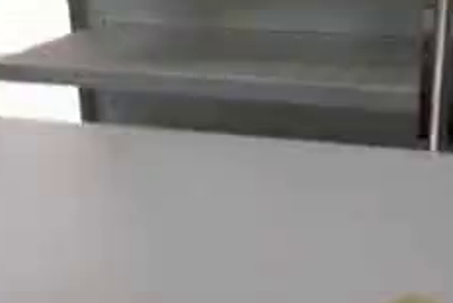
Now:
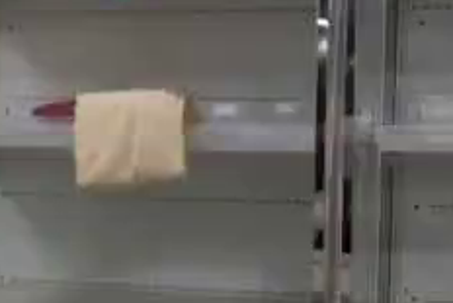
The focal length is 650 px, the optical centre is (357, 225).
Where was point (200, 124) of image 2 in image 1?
out of view
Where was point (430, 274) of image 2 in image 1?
out of view
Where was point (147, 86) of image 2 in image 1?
out of view
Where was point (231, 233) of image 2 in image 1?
out of view
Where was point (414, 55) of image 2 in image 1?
out of view
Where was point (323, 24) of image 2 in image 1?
out of view
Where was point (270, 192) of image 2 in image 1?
out of view
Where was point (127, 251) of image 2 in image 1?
out of view
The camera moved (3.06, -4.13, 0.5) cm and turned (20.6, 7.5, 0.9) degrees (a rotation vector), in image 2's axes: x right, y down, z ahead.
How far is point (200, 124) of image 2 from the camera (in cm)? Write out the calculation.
Match in image 1: out of view, so can't triangulate
Depth by eye ~ 109.9 cm
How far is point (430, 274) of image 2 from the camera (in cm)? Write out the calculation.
Match in image 1: out of view, so can't triangulate
Depth by eye ~ 140.0 cm
